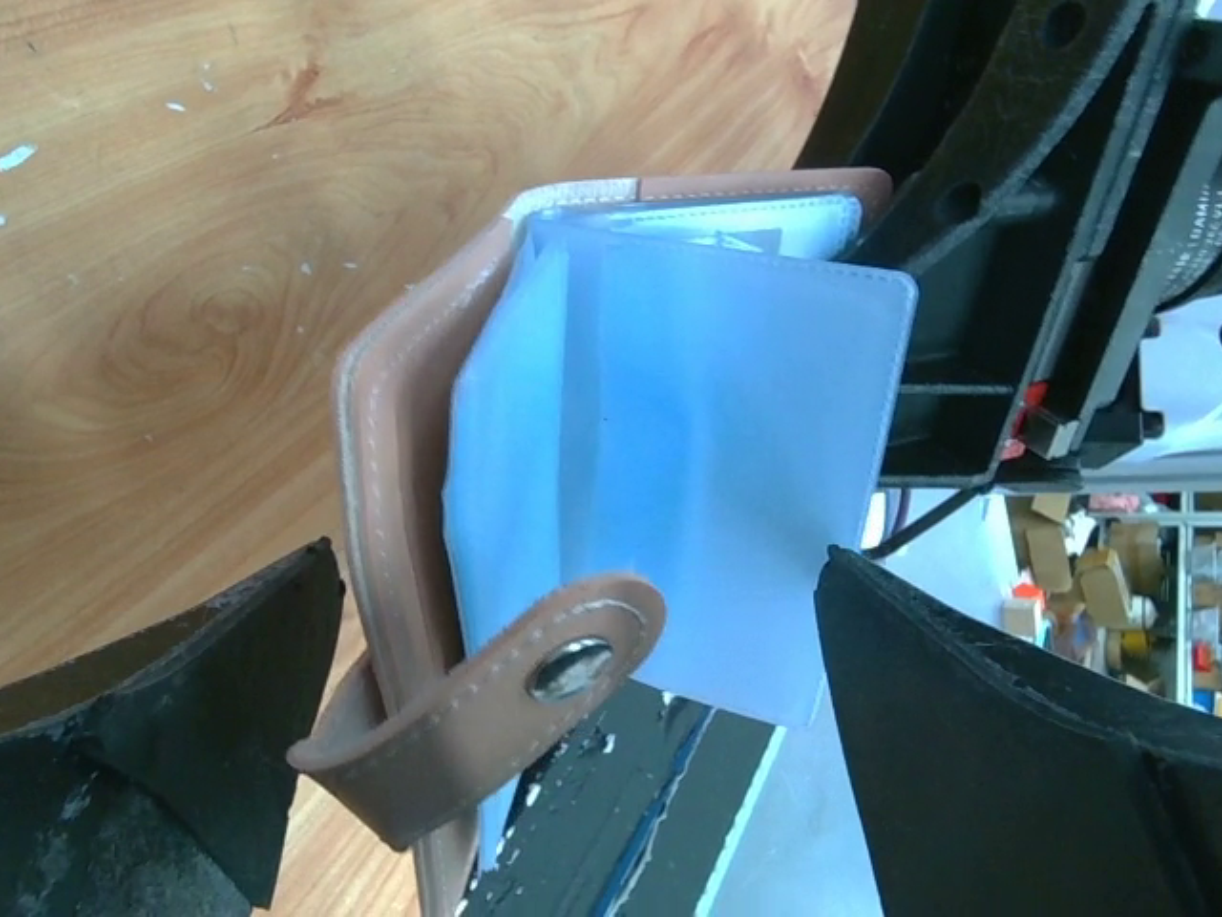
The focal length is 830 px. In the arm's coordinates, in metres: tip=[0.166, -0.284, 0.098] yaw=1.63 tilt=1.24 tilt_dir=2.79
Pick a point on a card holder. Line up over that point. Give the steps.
Card holder: pixel (440, 717)
Going straight down, the gripper lands at: (580, 563)
Error right in the picture ≈ -0.050 m
Error up in the picture ≈ -0.020 m
Picture right, in the arm's axes = (cos(yaw), sin(yaw)) = (cos(1.63), sin(1.63)) = (-0.059, 0.998)
Picture up, in the arm's axes = (-sin(yaw), cos(yaw)) = (-0.998, -0.059)
Move = error right · picture right + error up · picture up = -0.050 · (-0.059, 0.998) + (-0.020) · (-0.998, -0.059) = (0.023, -0.049) m
New position = tip + move = (0.166, -0.284) + (0.023, -0.049) = (0.189, -0.333) m
Length of the move = √(0.023² + (-0.049)²) = 0.054 m
Lined up already (within 0.02 m)? 0.054 ≥ 0.02, so no
